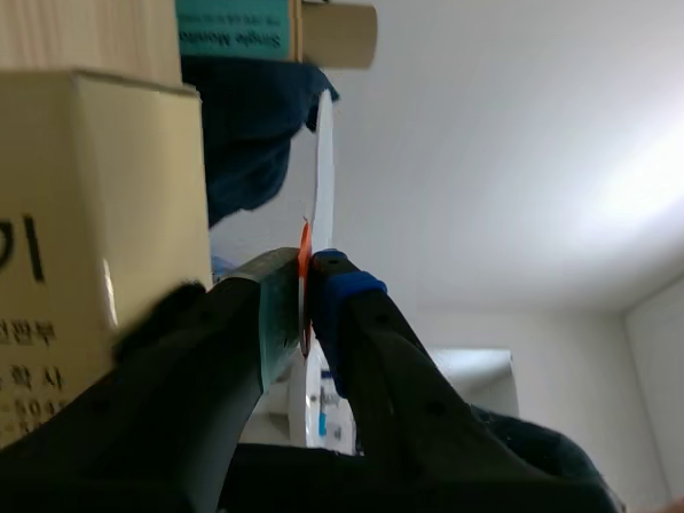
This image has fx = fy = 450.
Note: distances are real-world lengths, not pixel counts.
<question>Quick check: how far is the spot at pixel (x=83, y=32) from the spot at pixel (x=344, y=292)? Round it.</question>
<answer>12 inches.</answer>
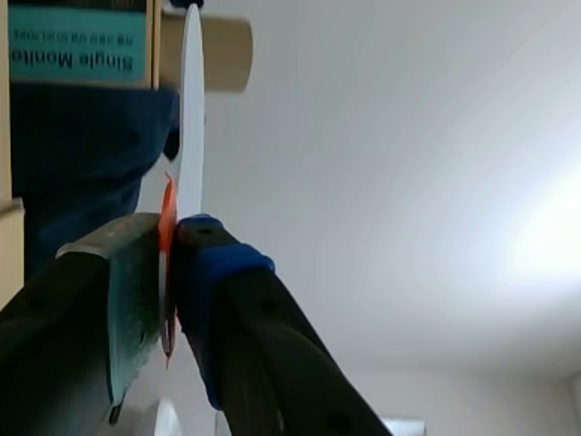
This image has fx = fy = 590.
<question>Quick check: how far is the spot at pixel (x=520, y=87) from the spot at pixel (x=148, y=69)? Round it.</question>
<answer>36 inches.</answer>
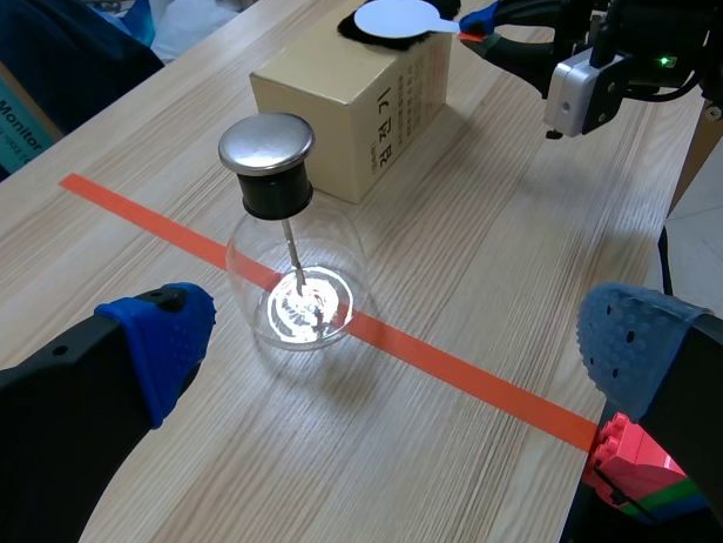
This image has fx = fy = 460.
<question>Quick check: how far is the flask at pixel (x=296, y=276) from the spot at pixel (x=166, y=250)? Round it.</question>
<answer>7 inches.</answer>
